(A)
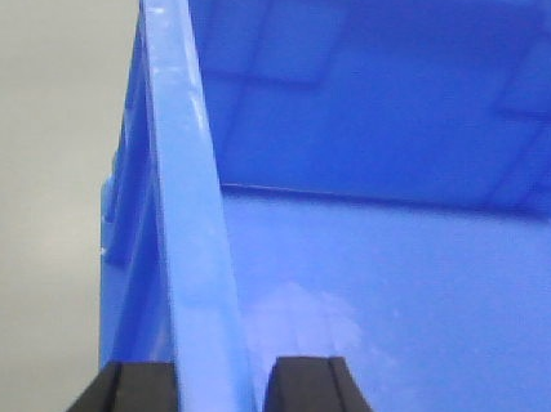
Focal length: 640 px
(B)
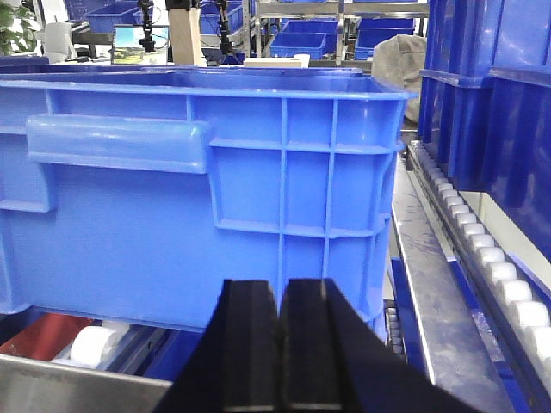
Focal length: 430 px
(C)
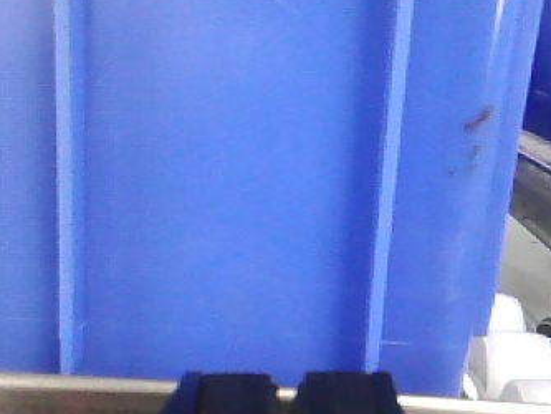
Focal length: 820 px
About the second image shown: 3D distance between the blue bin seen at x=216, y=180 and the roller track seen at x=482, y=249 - 34.2 cm
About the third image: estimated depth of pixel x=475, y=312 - 21.0 cm
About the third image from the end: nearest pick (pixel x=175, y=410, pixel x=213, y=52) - Pixel x=175, y=410
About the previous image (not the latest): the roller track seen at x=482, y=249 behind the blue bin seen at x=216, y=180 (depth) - 21.8 cm
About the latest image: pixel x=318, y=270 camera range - 19.8 cm
